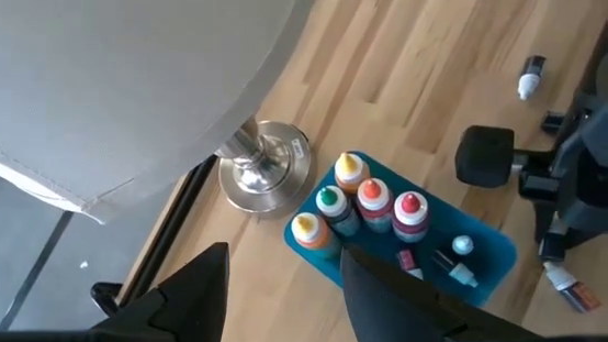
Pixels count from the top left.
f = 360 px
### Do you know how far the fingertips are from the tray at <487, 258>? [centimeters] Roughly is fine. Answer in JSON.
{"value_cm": 30}

